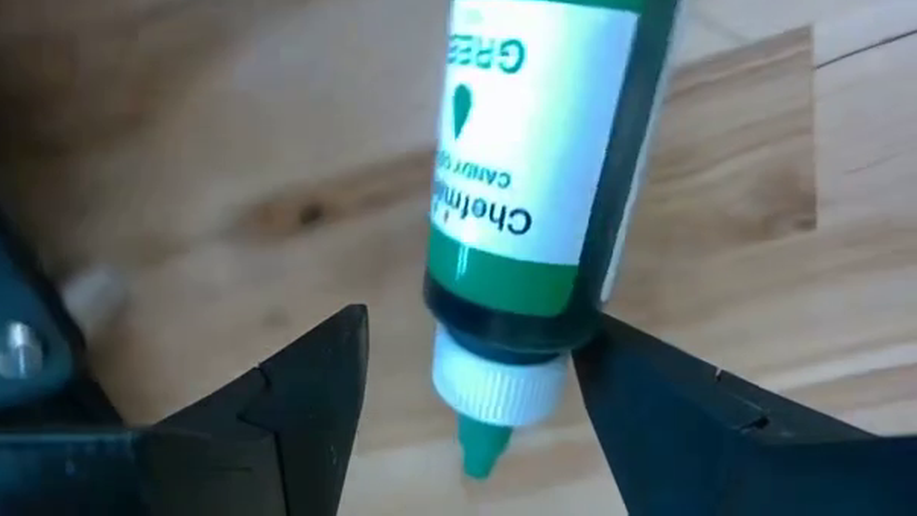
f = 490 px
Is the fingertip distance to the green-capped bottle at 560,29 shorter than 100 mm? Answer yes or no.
Yes
